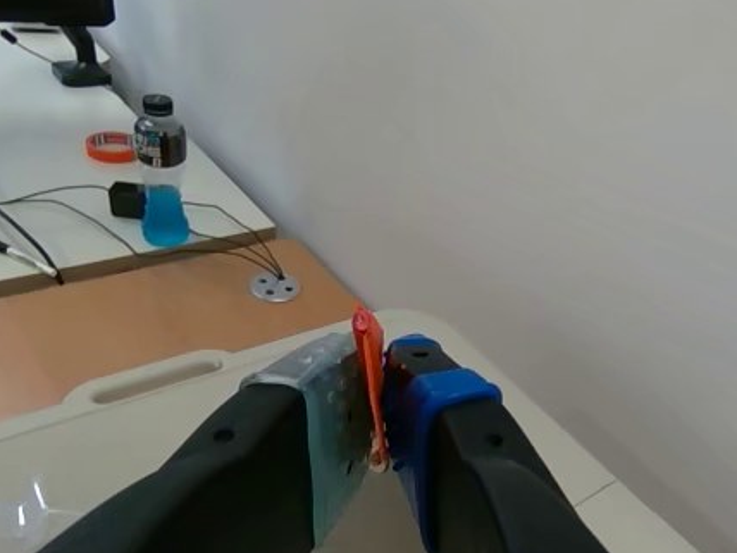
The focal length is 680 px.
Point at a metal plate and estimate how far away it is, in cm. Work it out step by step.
Pixel: (267, 288)
Endpoints: (250, 285), (300, 290)
Apparent size = sqrt((300 - 250)^2 + (290 - 285)^2) = 50 px
Physical size ≈ 7.3 cm
Depth = focal length * physical size / apparent size = 680 * 7.3 / 50 = 99.3 cm
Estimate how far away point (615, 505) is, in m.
0.520
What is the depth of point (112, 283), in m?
0.943
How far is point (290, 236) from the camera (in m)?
1.139
